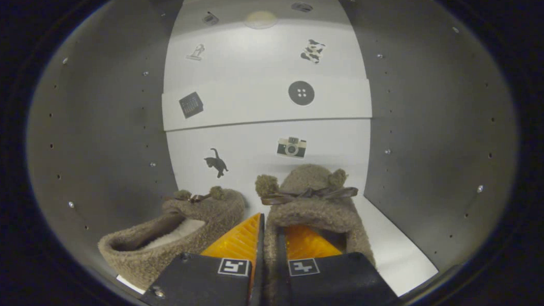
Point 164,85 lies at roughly 0.23 m from the camera.
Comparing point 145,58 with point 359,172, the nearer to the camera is point 145,58.
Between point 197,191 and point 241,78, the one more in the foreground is point 241,78.
